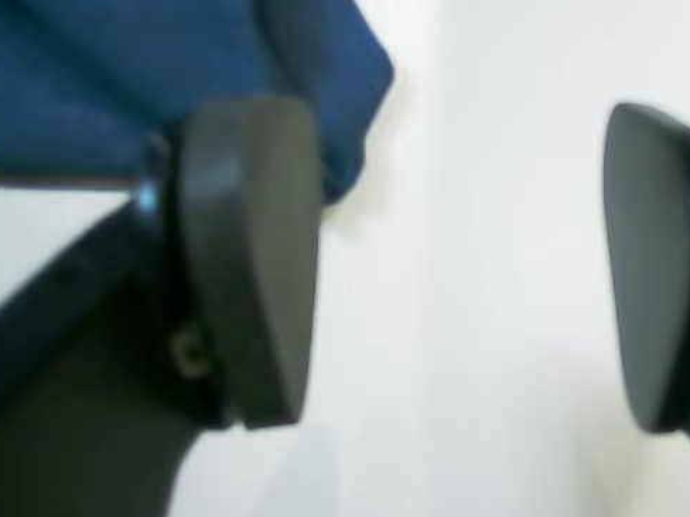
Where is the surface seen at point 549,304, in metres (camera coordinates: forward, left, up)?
(0.208, -0.056, -0.013)

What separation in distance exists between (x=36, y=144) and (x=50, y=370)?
0.131 metres

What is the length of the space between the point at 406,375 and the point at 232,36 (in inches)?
3.77

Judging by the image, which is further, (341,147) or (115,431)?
(341,147)

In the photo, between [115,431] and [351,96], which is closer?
[115,431]

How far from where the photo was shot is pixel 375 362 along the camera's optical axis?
19.9 centimetres

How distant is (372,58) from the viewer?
0.654 feet

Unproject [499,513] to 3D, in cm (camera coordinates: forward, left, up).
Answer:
(20.3, -4.1, -6.6)

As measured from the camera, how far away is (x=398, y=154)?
20.3 cm

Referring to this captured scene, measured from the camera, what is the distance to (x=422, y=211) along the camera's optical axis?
0.666ft

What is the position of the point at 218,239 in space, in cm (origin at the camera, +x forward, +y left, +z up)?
(8.3, 1.3, 0.2)

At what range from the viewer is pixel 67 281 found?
0.082m

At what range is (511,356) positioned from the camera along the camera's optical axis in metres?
0.205

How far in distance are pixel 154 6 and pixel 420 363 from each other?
4.34 inches

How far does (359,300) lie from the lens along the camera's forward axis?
199 millimetres

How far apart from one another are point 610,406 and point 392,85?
0.106 metres

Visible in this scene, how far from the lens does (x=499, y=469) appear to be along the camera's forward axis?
0.666 ft

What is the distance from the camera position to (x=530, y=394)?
0.205 m

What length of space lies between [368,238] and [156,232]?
0.119 meters

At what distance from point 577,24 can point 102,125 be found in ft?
0.425
